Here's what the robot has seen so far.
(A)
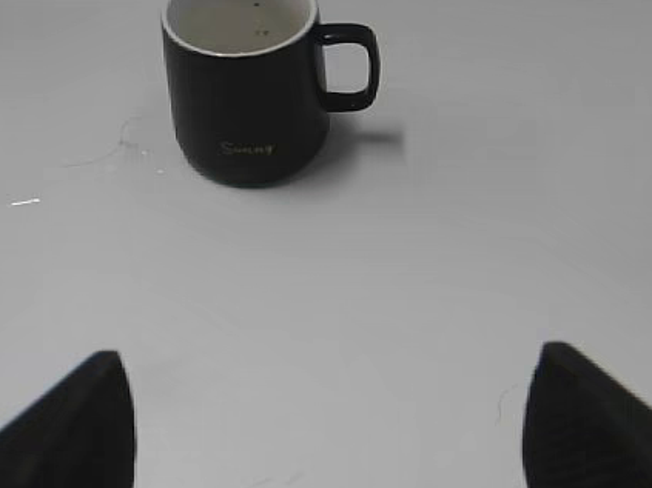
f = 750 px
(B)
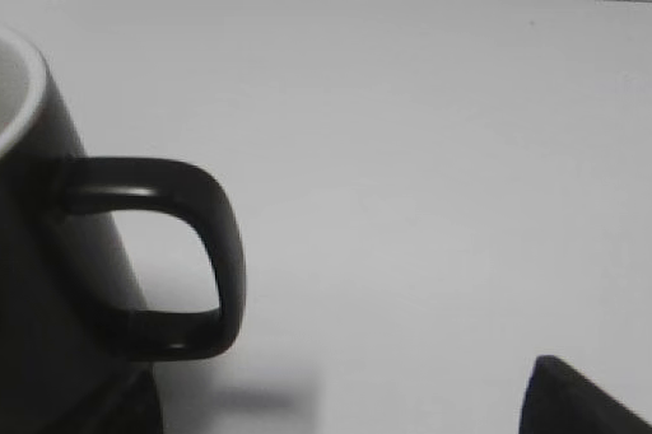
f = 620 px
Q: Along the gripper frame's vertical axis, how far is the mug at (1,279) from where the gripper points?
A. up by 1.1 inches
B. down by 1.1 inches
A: A.
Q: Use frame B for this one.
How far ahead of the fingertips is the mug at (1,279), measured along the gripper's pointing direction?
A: 0.2 inches
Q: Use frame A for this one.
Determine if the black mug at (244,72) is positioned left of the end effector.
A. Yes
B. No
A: A.
